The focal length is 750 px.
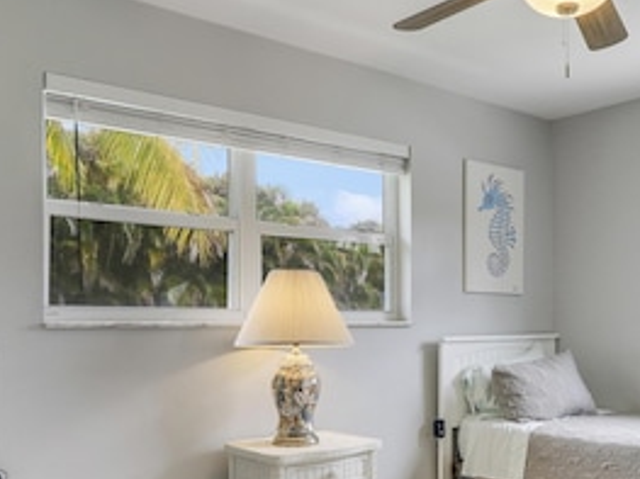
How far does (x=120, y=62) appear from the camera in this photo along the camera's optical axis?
313 centimetres

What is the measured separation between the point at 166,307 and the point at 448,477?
1759 mm

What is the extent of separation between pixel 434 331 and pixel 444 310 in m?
0.14

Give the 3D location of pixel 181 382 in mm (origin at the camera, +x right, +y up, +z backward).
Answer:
(-553, -592, -3104)

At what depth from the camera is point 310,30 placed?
134 inches

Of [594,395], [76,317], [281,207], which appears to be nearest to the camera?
[76,317]

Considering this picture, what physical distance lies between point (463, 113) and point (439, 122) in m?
0.21

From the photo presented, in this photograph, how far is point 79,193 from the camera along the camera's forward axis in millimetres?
3052

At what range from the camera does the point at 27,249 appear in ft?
9.38

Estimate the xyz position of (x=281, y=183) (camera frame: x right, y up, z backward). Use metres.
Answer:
(-0.16, 0.24, -3.54)

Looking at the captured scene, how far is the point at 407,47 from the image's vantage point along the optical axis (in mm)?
3555

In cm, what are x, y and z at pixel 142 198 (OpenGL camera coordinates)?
(-69, 15, -319)

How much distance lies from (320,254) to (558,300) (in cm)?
174

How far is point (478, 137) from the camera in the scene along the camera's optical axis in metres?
4.25

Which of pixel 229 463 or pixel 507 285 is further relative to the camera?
pixel 507 285

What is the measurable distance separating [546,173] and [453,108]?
845 millimetres

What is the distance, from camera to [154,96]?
125 inches

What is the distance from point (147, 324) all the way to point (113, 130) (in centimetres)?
77

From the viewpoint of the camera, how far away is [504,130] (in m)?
4.41

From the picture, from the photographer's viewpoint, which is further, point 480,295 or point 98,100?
point 480,295

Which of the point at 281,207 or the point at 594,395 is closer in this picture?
the point at 281,207

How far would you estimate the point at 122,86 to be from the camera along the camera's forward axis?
3.11 m

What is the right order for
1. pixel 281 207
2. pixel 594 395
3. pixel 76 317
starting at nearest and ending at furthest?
pixel 76 317 → pixel 281 207 → pixel 594 395
